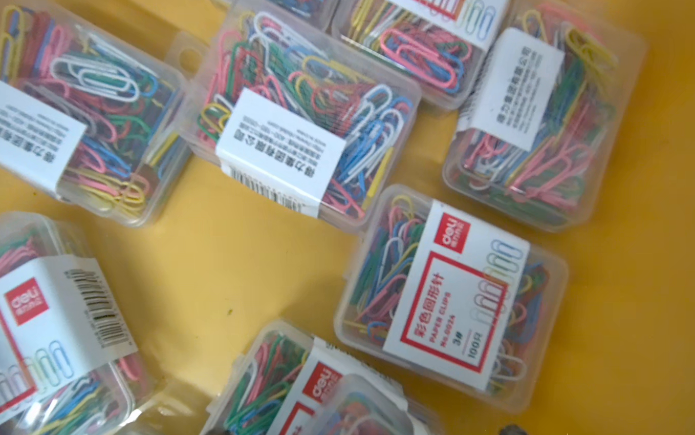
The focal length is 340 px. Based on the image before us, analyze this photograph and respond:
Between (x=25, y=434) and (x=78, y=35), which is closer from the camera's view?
(x=25, y=434)

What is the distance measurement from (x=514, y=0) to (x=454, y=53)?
1.21 inches

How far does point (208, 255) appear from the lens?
0.431ft

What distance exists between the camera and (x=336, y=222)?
11.7 centimetres

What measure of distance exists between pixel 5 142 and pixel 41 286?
4.3 cm

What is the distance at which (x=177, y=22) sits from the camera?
0.141 m

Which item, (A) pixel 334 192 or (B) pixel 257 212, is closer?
(A) pixel 334 192

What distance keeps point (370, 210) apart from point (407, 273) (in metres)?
0.022

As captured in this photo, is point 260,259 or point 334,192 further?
point 260,259

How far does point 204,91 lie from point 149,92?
0.063ft

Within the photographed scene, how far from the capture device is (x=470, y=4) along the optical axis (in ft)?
0.394

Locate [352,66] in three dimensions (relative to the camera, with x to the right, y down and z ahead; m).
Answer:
(0.002, -0.047, 0.120)

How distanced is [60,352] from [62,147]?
58mm

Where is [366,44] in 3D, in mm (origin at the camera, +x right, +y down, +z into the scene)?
(7, -54, 121)

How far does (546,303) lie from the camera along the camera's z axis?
10.9 cm

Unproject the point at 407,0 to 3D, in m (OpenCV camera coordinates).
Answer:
(0.020, -0.067, 0.121)

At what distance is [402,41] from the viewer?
0.120m

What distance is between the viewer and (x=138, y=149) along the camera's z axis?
0.119 m

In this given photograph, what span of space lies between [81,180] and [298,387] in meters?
0.093

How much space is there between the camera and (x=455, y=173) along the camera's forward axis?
0.390 ft

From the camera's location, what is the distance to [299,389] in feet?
0.328
